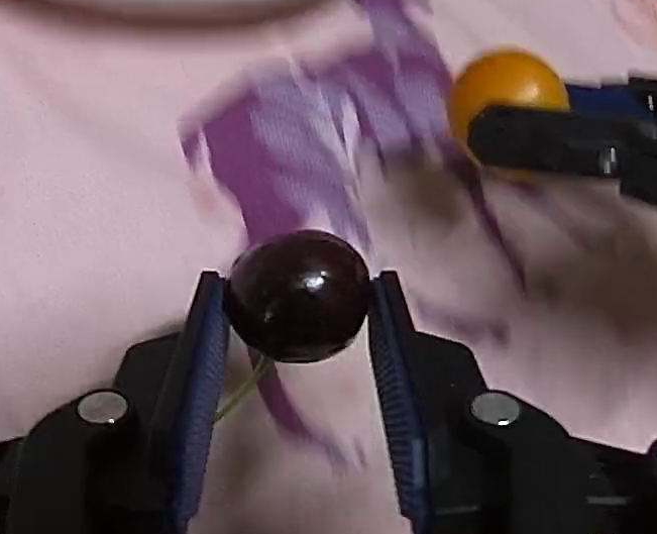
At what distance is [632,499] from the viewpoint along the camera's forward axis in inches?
2.85

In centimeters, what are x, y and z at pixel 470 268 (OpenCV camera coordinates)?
(5.2, 0.1, 22.7)

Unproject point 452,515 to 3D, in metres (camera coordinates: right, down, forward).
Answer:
(0.016, 0.033, 0.075)

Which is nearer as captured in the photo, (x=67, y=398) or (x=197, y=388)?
(x=197, y=388)

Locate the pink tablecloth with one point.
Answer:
(63, 121)

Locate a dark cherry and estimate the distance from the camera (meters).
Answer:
[299,312], 0.118 meters

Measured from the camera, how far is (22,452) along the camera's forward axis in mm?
72

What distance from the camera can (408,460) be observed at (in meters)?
0.084

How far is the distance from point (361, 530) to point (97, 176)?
0.427 ft

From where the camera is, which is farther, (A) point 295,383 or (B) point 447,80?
(B) point 447,80

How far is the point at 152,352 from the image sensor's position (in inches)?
4.00

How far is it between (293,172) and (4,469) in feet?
0.506

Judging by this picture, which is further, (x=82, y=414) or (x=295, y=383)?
(x=295, y=383)

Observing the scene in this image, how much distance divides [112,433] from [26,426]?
81 millimetres

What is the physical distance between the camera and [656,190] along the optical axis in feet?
0.461

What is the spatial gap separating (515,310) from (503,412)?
0.149 meters

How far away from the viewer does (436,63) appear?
0.271 meters

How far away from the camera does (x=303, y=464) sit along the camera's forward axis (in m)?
0.169

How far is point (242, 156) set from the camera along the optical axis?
0.673 ft
